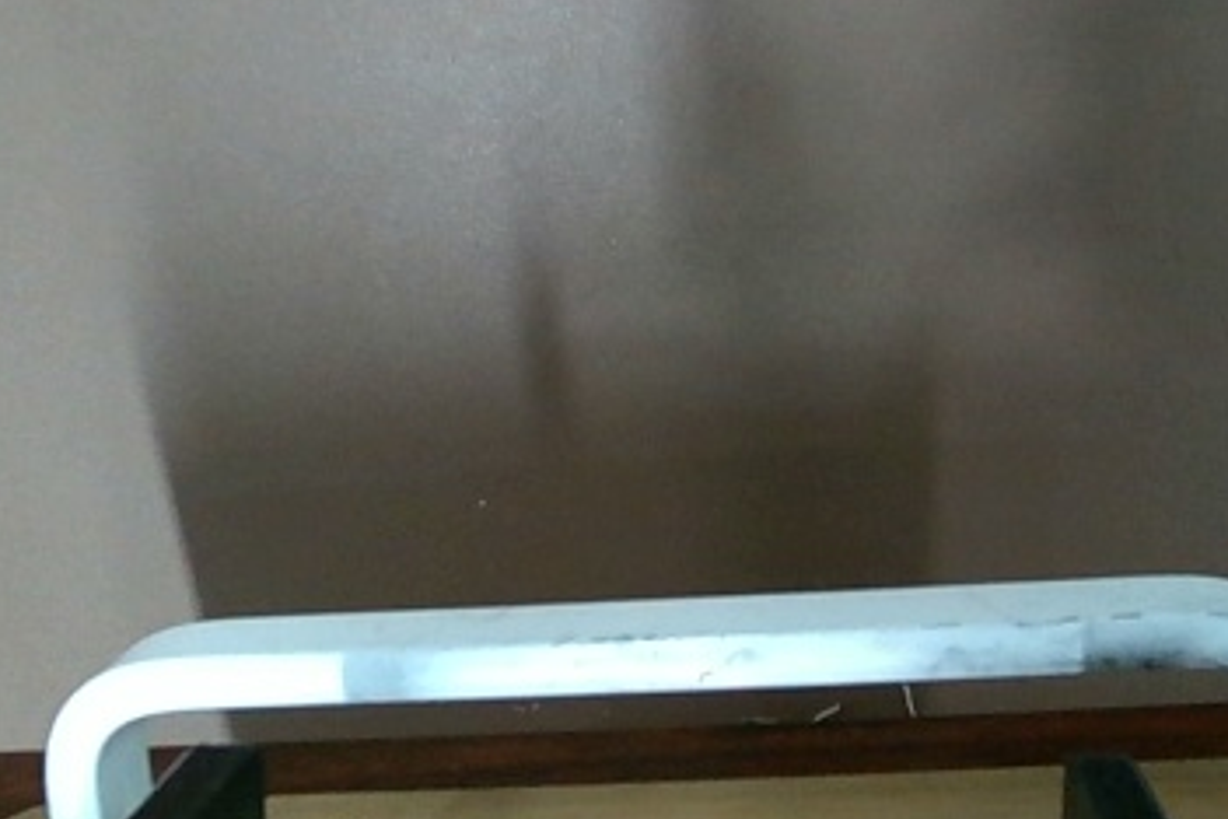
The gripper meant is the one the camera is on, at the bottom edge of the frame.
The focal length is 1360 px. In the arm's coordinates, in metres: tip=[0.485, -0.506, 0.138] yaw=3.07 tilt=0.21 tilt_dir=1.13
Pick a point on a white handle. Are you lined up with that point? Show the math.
White handle: at (704, 649)
Going straight down, the gripper lands at: (755, 368)
Error right in the picture ~ 0.004 m
Error up in the picture ~ 0.014 m, ignoring height (the point only appears below the landing spot because of the viewpoint)
Picture right, in the arm's axes = (cos(yaw), sin(yaw)) = (cos(3.07), sin(3.07)) = (-0.997, 0.072)
Picture up, in the arm's axes = (-sin(yaw), cos(yaw)) = (-0.072, -0.997)
Move = error right * picture right + error up * picture up = 0.004 * (-0.997, 0.072) + 0.014 * (-0.072, -0.997) = (-0.005, -0.014) m
New position = tip + move = (0.485, -0.506) + (-0.005, -0.014) = (0.480, -0.520) m
Length of the move = sqrt((-0.005)**2 + (-0.014)**2) = 0.015 m
Lined up (within 0.02 m)? 0.015 < 0.02, so yes
